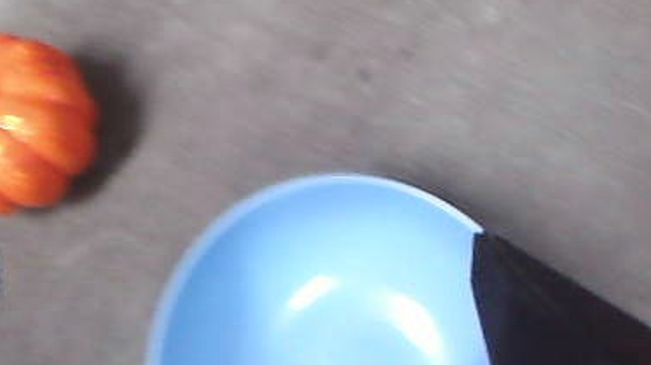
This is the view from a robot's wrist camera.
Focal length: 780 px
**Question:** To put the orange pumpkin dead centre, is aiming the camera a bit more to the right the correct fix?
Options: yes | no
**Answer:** no

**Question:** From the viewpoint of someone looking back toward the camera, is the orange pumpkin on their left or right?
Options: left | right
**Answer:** right

